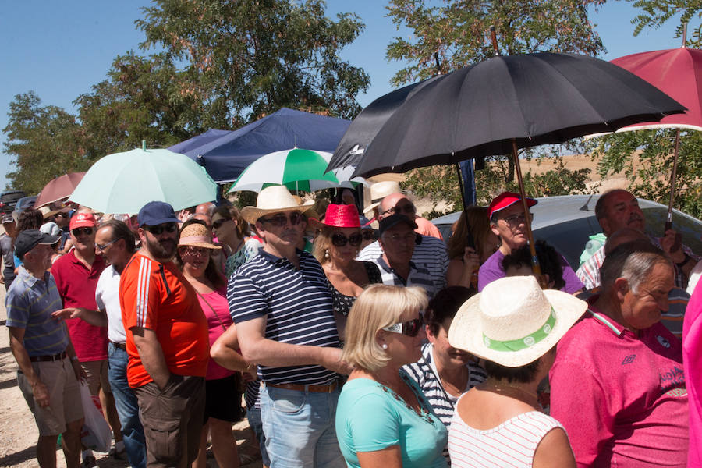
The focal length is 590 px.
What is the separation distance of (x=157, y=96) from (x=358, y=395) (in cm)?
2057

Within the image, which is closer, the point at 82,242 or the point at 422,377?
the point at 422,377

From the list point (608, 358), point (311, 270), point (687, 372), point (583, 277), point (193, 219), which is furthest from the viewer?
point (193, 219)

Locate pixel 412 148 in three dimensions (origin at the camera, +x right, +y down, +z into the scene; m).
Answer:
(0.25, -0.35, 2.45)

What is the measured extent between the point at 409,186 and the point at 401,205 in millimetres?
6840

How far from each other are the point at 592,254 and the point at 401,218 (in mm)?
1438

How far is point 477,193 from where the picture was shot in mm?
10648

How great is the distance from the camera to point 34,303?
4.19 meters

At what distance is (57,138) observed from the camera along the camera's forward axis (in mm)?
34344

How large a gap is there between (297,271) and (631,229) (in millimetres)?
1719

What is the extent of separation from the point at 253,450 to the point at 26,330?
1995 millimetres

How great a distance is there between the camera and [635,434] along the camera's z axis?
2123 millimetres

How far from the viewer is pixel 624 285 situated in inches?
89.4

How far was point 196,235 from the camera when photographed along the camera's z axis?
4.17m

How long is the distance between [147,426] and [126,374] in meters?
0.77

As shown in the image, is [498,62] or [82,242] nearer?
[498,62]

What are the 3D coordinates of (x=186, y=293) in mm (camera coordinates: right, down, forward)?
(-968, 352, 3471)

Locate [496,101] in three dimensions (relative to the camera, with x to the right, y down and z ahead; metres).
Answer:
(0.58, -0.53, 2.36)

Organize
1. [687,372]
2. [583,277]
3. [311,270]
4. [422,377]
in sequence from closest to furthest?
[687,372] → [422,377] → [311,270] → [583,277]

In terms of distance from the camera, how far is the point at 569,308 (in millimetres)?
2021

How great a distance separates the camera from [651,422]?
2.12 meters

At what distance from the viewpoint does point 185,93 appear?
17078mm

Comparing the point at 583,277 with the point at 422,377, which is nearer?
the point at 422,377
